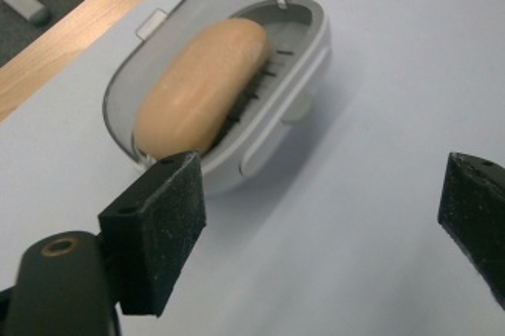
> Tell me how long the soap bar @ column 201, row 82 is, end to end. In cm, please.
about 8.7 centimeters
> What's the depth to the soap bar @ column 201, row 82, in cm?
about 16.2 centimeters
